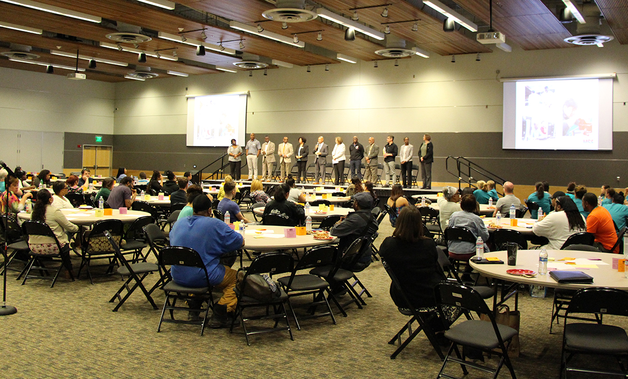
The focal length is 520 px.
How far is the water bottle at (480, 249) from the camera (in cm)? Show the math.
Endpoints: (479, 236), (479, 259)
Real size ~ 20.3 cm
Size in the image = 259 - 236 = 23 px
Distance = focal length * real size / size in the image = 520 * 20.3 / 23 = 459.0 cm
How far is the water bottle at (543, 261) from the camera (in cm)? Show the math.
Endpoints: (543, 248), (542, 274)
Real size ~ 19.9 cm
Size in the image = sqrt((543 - 542)**2 + (274 - 248)**2) = 26 px
Distance = focal length * real size / size in the image = 520 * 19.9 / 26 = 398.0 cm
